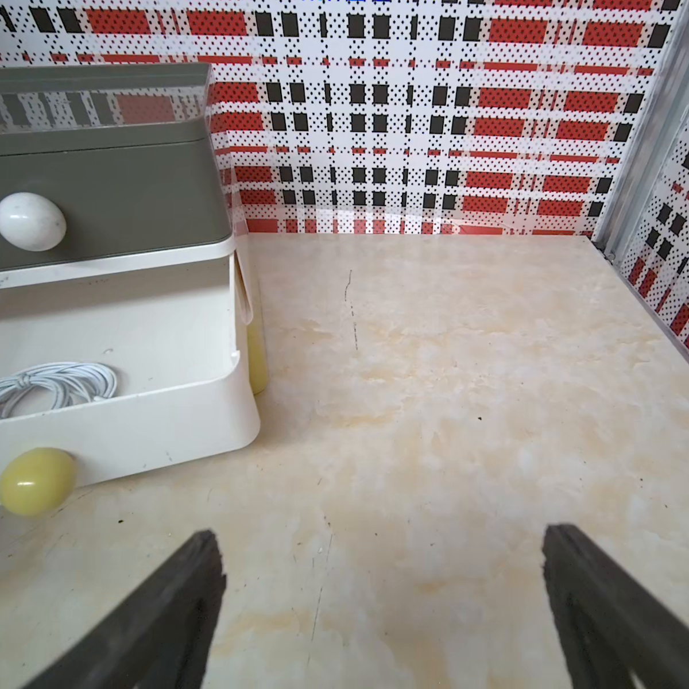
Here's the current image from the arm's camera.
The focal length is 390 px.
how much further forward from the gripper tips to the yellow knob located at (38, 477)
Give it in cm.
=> 7.0 cm
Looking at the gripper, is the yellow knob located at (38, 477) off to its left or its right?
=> Left
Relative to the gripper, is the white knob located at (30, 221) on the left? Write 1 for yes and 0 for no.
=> 1
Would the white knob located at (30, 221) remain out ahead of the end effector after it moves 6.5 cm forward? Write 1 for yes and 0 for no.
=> 1
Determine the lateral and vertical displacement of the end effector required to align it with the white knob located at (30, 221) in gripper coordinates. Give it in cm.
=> 18.8 cm to the left / 4.9 cm up
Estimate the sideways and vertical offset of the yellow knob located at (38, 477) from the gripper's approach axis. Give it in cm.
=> 16.1 cm to the left / 4.6 cm down
